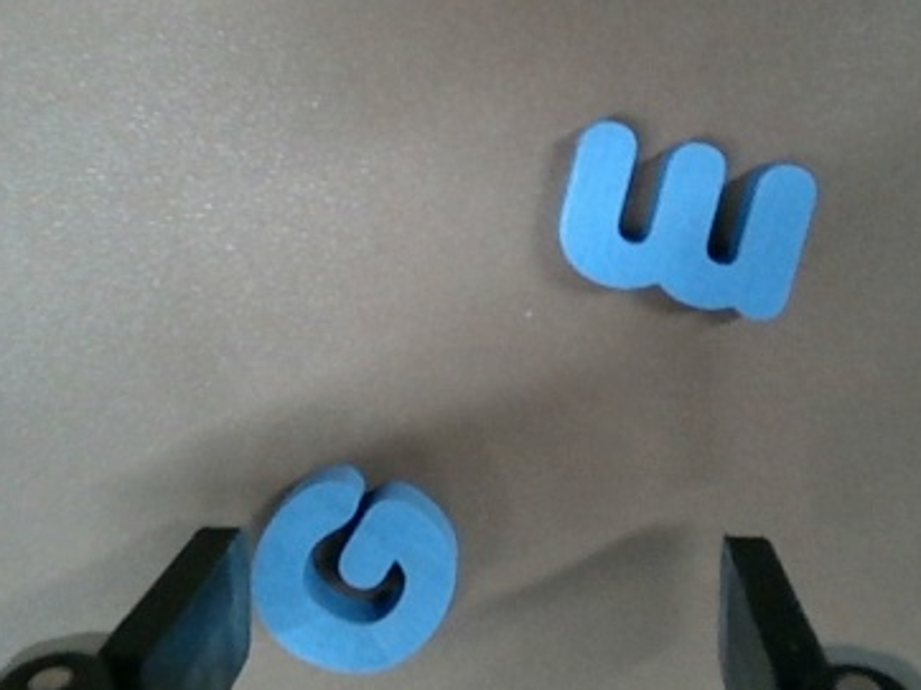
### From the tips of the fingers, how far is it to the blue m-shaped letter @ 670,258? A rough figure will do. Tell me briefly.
I'd put it at 7 centimetres.

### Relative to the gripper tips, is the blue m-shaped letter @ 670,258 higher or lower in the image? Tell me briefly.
In the image, the blue m-shaped letter @ 670,258 appears higher than the gripper tips.

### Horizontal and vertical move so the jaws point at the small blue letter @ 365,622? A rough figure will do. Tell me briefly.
2 centimetres left and 0 centimetres down in the gripper frame.

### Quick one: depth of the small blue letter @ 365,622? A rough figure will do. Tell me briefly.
It's 16 centimetres away.

